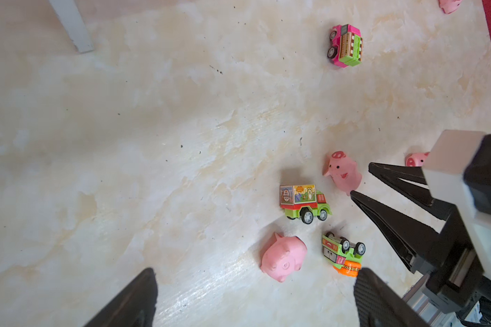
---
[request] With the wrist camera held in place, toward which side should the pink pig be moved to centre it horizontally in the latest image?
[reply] left
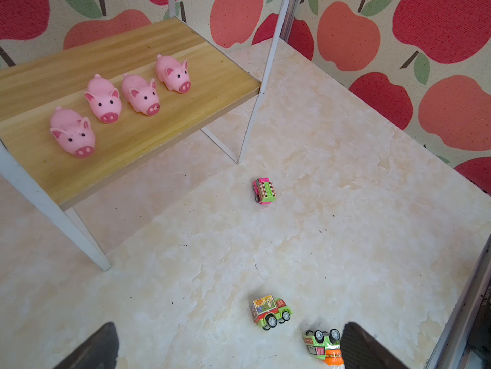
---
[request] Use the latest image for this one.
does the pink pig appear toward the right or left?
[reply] left
